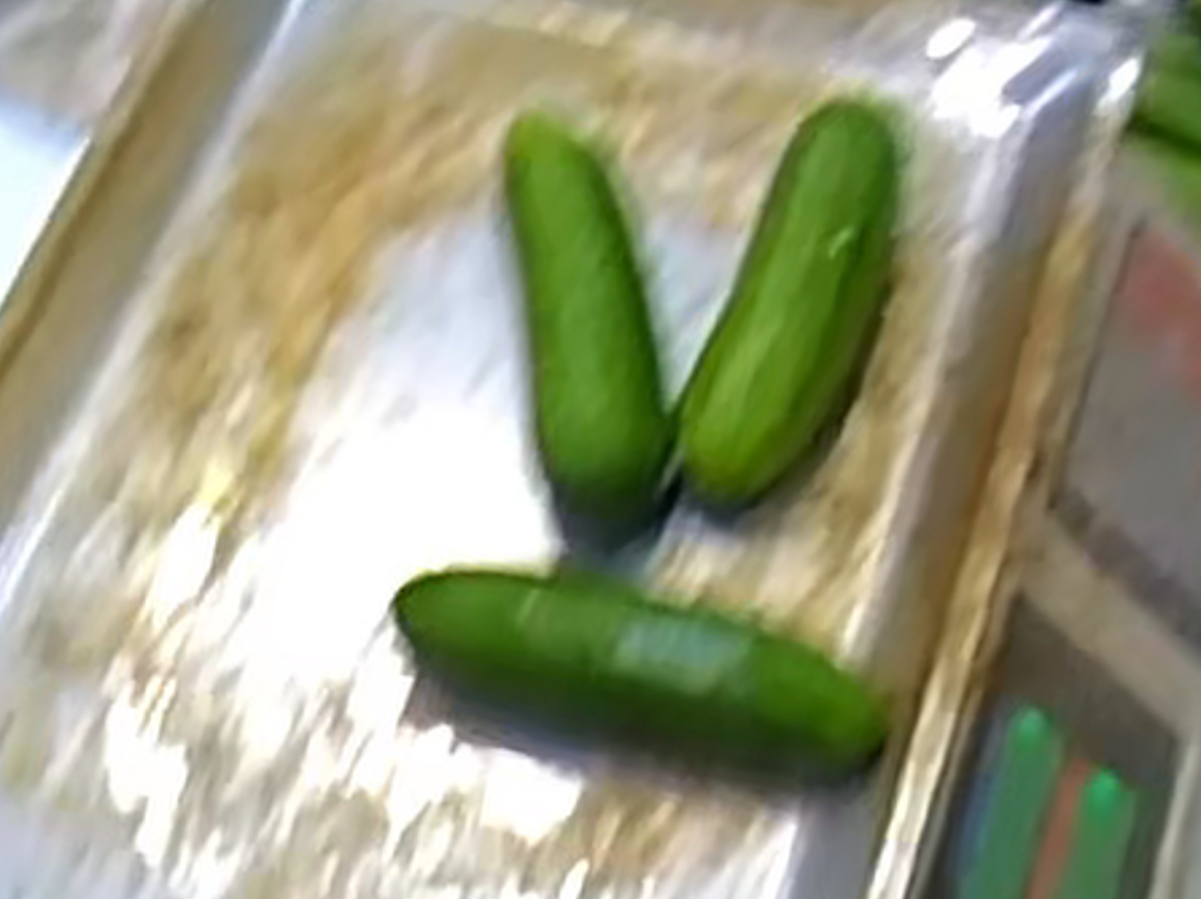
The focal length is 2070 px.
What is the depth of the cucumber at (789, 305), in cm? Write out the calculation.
Opposite edges: (885, 106), (712, 514)
Physical size ≈ 10.5 cm
Size in the image = √((885 - 712)² + (514 - 106)²) = 443 px
Depth = focal length × physical size / size in the image = 2070 × 10.5 / 443 = 49.1 cm
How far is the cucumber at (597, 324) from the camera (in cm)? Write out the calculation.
Opposite edges: (561, 119), (613, 539)
Physical size ≈ 10.0 cm
Size in the image = √((613 - 561)² + (539 - 119)²) = 423 px
Depth = focal length × physical size / size in the image = 2070 × 10.0 / 423 = 48.9 cm
